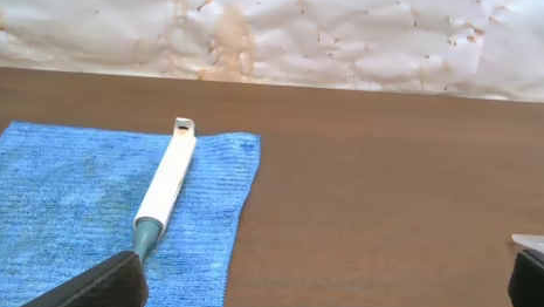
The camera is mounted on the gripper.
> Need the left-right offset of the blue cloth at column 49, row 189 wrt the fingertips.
left 27.0 cm
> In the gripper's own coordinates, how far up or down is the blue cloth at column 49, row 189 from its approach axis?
down 13.3 cm
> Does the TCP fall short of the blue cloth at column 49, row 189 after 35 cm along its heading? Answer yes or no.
no
